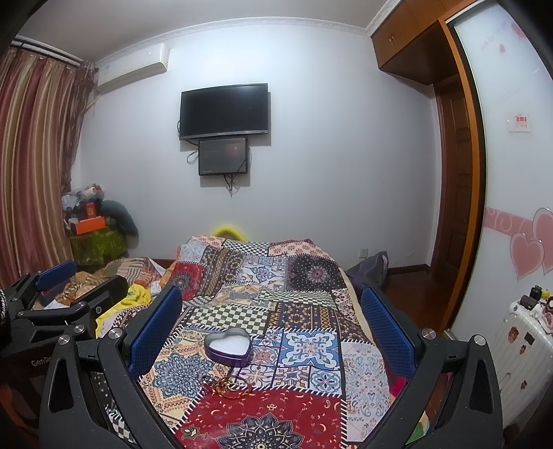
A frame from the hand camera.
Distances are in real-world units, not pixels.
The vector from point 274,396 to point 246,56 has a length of 2.11 m.
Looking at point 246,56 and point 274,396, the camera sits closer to point 274,396.
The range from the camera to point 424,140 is 1.57 m.
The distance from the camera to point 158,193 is 1.69 m.
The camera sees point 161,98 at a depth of 1.48 m.
